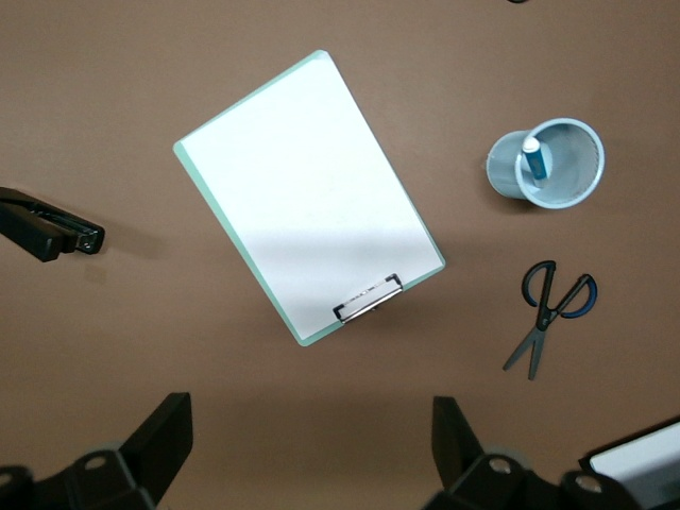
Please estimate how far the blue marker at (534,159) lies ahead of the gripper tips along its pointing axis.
268 mm
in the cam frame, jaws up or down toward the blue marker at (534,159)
Up
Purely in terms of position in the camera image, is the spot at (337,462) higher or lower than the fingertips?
Lower
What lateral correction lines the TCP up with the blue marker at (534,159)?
Right 210 mm
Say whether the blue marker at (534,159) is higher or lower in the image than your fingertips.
Higher
